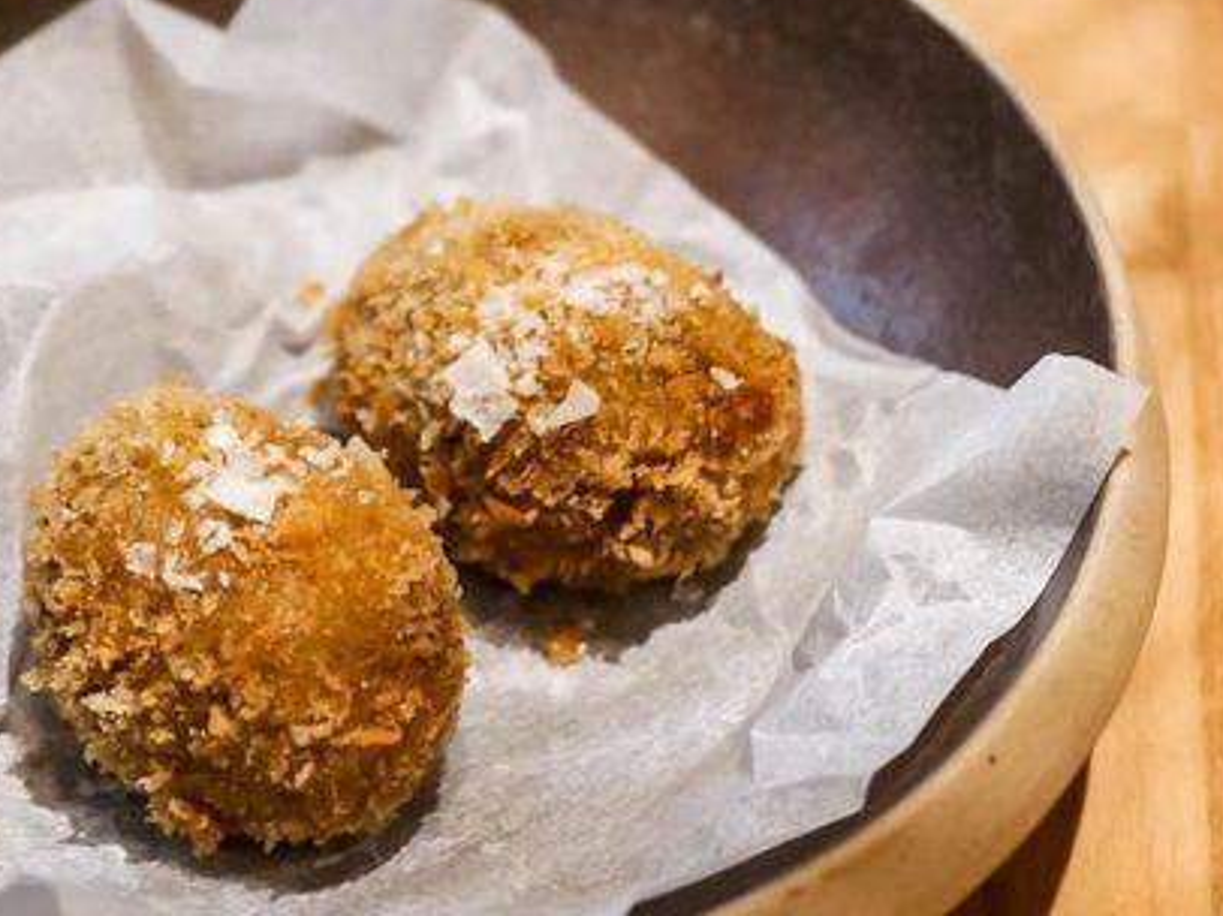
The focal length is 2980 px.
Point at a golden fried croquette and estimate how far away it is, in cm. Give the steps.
Location: (564, 396)
Edge pixels: (347, 293), (775, 492)
Size in the image = sqrt((775 - 347)^2 + (492 - 293)^2) = 472 px
Physical size ≈ 5.2 cm
Distance = focal length * physical size / size in the image = 2980 * 5.2 / 472 = 32.8 cm
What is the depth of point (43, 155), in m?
0.37
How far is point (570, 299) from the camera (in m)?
0.33
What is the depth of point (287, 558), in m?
0.31
